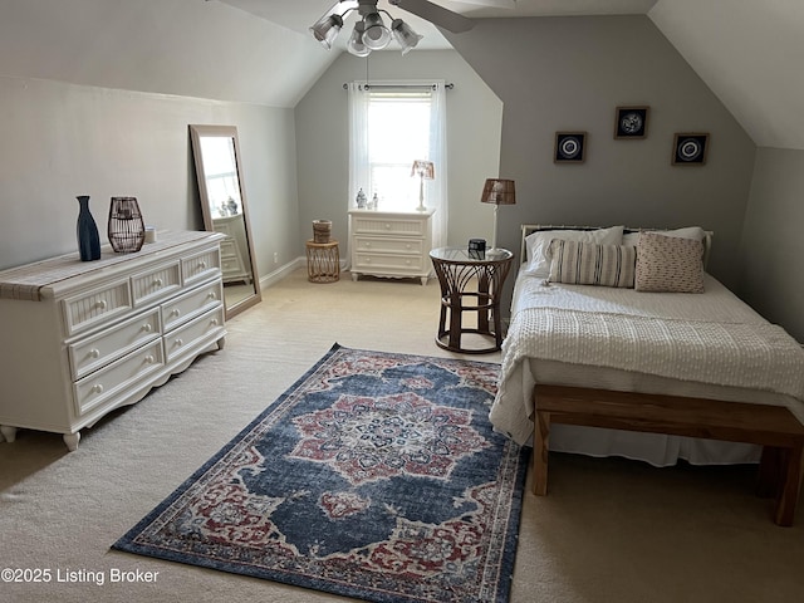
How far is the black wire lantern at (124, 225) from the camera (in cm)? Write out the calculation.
Endpoints: (126, 196), (126, 254)
Physical size ≈ 32.6 cm
Size in pixels = 254 - 196 = 58 px
Focal length ≈ 620 px
Depth = focal length * physical size / size in pixels = 620 * 32.6 / 58 = 348.5 cm
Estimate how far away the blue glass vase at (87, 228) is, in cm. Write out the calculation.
Endpoints: (83, 195), (91, 261)
Physical size ≈ 35.8 cm
Size in pixels = sqrt((91 - 83)^2 + (261 - 195)^2) = 66 px
Depth = focal length * physical size / size in pixels = 620 * 35.8 / 66 = 336.3 cm
